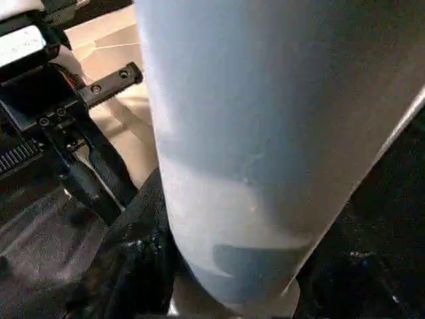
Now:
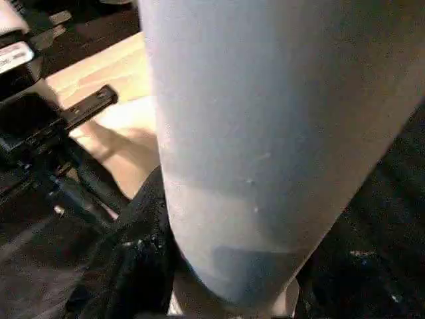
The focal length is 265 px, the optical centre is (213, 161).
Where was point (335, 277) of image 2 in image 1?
on the gripper
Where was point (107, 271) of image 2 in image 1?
on the gripper
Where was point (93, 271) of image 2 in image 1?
on the gripper
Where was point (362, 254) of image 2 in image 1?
on the gripper
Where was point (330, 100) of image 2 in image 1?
on the gripper
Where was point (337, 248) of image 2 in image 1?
on the gripper
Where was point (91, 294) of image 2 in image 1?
on the gripper
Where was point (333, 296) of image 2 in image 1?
on the gripper
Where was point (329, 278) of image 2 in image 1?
on the gripper
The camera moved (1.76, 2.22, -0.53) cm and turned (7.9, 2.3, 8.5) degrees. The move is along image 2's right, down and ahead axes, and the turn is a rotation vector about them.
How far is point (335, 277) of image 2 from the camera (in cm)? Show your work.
In image 1: it moves with the camera, so can't triangulate
Depth: about 6.9 cm
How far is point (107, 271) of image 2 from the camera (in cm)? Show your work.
In image 1: it moves with the camera, so can't triangulate
Depth: about 5.8 cm
